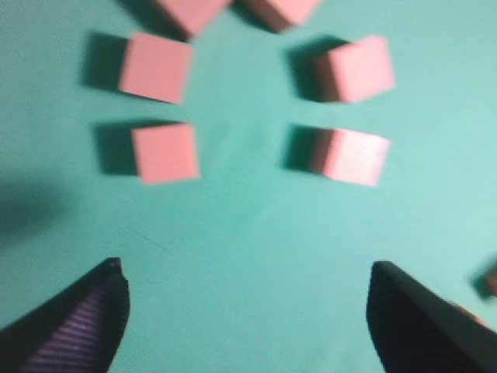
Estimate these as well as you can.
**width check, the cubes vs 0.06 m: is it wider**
no

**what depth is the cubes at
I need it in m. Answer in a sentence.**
The cubes sits about 0.217 m away.

